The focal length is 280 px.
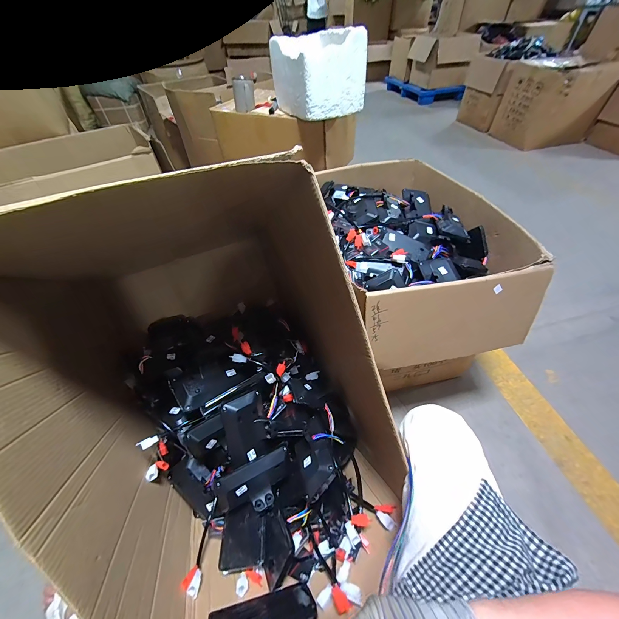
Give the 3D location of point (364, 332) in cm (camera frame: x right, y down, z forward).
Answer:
(7.7, 3.3, 39.1)

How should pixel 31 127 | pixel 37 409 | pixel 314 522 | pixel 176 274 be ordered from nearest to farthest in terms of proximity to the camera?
pixel 37 409 < pixel 314 522 < pixel 176 274 < pixel 31 127

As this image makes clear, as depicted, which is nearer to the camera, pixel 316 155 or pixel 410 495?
pixel 410 495

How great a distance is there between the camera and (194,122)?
147.1 centimetres

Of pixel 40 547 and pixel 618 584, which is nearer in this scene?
pixel 40 547

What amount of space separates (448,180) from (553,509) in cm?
98.2

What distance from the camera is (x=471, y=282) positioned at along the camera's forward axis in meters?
0.587

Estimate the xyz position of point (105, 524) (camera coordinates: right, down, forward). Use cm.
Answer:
(-29.7, 31.3, 40.5)

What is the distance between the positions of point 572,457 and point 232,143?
5.207ft

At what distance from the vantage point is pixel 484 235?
78.8cm

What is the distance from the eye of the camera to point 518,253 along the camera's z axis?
700 millimetres

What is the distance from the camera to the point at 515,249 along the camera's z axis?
710 mm

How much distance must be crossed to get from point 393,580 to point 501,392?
0.819m

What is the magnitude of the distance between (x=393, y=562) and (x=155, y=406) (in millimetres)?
514

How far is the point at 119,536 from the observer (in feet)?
1.378

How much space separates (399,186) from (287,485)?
1.060m

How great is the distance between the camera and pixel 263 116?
104.6cm

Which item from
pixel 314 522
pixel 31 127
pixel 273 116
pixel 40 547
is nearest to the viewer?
pixel 40 547

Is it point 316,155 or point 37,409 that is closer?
point 37,409

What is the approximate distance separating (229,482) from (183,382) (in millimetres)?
219

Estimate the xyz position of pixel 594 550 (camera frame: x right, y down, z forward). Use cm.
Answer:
(67.7, 57.2, 66.0)

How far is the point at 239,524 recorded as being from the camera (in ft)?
1.839

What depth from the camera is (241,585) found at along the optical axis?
49.0 cm
